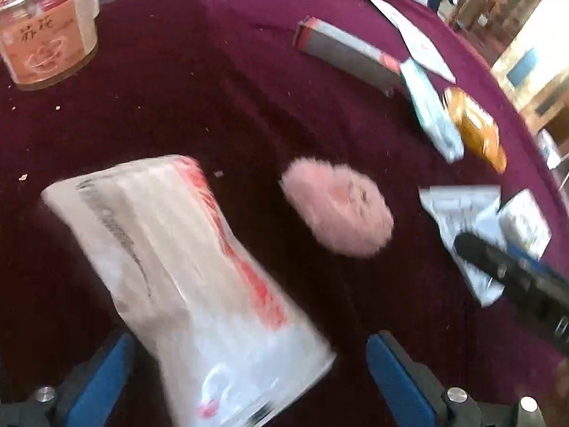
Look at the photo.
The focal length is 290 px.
<question>If a loop walks image rows from top to bottom, which of the pink puff or the white pouch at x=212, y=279 does it hit first?</question>
<answer>the pink puff</answer>
<question>Looking at the front of a transparency of this image, is the white pouch on the right or left of the pink puff?</question>
<answer>left</answer>
<question>Which of the white pouch or the pink puff would come nearer the other if slid leftward in the camera's view?</question>
<answer>the pink puff</answer>
<question>Rejecting the object shown lower in the frame, which of the white pouch or the pink puff would be chosen?</question>
<answer>the pink puff</answer>
<question>Does the part of the cloth at x=198, y=70 lie within pixel columns 0 to width / 2?</question>
<answer>yes</answer>
